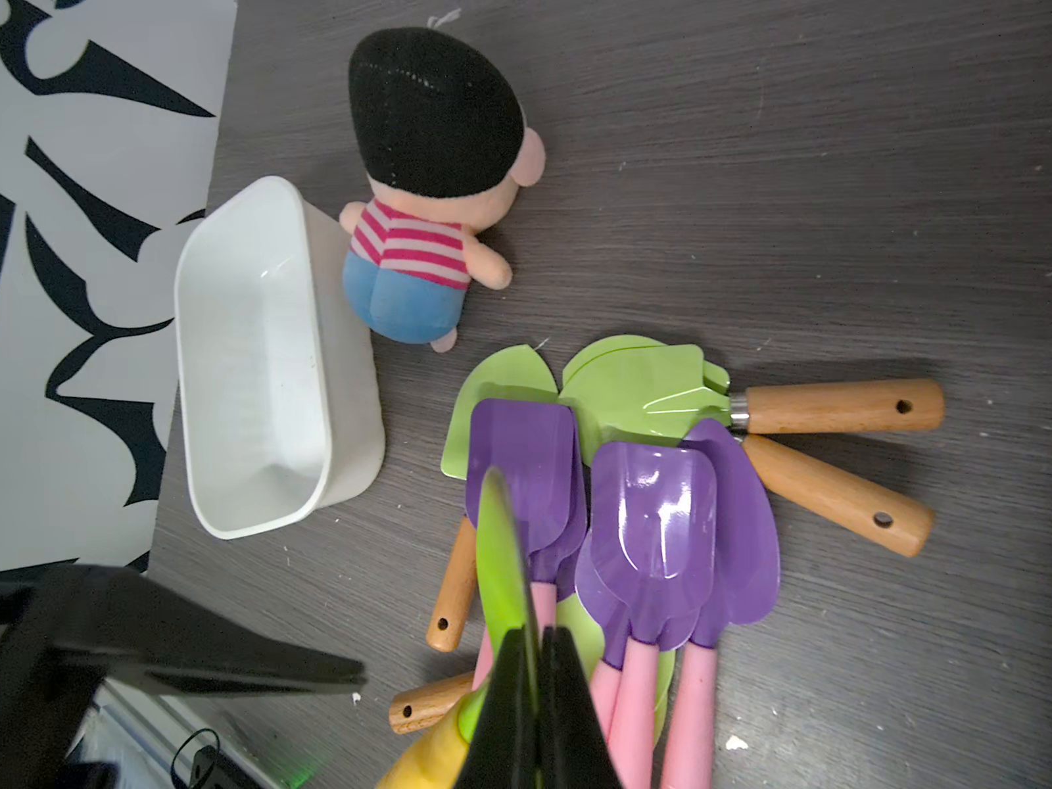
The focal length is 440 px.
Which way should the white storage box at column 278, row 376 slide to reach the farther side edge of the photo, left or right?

Right.

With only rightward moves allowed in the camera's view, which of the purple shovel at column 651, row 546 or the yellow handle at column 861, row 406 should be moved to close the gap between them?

The purple shovel.

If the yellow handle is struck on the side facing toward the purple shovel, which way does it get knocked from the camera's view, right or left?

Right.

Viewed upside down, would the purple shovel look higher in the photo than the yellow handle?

Yes.

